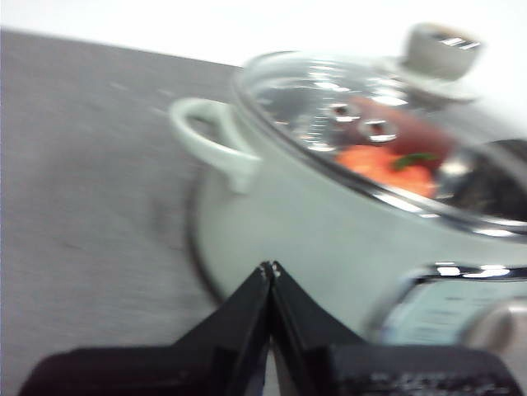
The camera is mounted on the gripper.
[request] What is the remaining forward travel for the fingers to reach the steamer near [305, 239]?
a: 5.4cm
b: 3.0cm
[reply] a: 5.4cm
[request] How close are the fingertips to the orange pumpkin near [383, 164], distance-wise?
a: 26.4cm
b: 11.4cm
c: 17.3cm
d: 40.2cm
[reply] c: 17.3cm
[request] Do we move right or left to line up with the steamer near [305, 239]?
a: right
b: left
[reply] a: right
